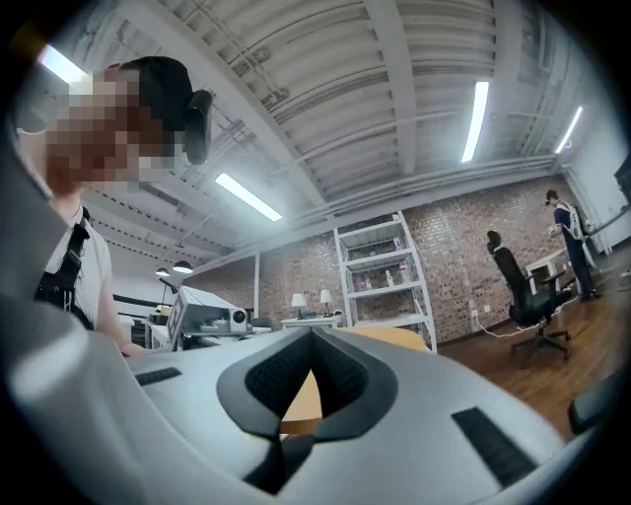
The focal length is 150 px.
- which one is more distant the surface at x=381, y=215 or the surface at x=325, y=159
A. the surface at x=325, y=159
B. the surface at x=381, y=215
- B
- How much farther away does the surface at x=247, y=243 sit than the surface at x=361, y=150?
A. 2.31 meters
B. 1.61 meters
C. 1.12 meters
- B
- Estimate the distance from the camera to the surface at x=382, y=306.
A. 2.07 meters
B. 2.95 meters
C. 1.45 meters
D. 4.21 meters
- A
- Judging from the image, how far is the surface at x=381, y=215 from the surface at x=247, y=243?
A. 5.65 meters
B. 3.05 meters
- B
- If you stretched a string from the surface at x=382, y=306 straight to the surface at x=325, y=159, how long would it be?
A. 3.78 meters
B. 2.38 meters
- B
